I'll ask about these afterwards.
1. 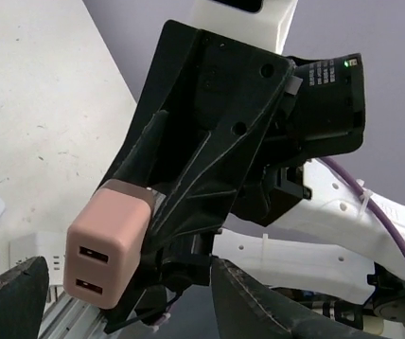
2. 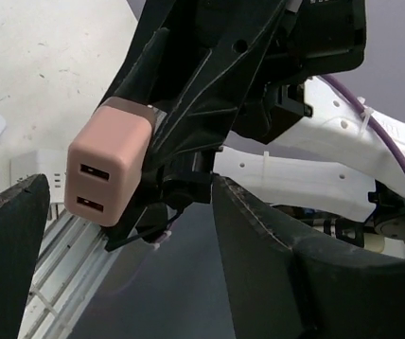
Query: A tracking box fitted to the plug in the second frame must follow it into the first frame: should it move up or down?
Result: down
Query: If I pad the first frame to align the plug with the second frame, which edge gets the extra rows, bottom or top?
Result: bottom
